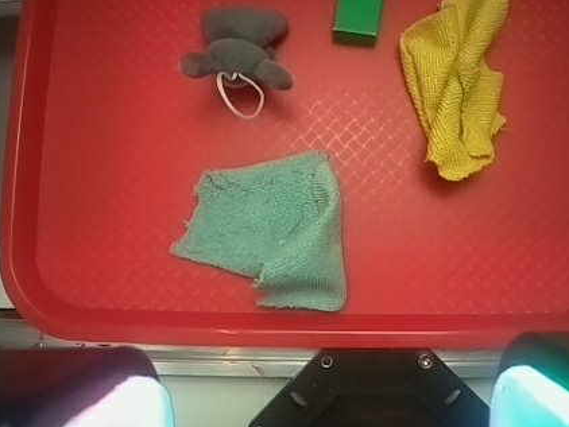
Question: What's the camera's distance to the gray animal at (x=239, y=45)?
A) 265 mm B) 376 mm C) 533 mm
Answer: A

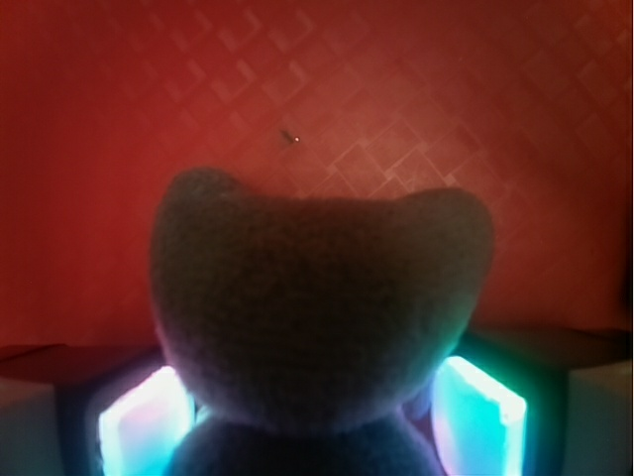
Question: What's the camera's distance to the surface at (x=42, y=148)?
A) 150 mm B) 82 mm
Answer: B

